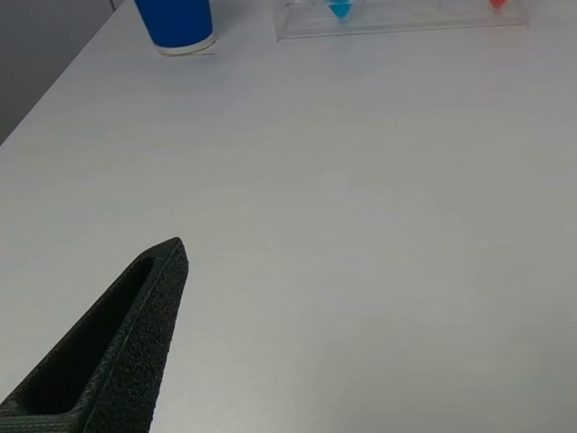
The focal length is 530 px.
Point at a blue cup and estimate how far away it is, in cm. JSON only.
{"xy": [173, 5], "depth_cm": 46.3}
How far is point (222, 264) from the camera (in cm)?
29.5
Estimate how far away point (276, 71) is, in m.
0.461
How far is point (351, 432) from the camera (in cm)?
21.9
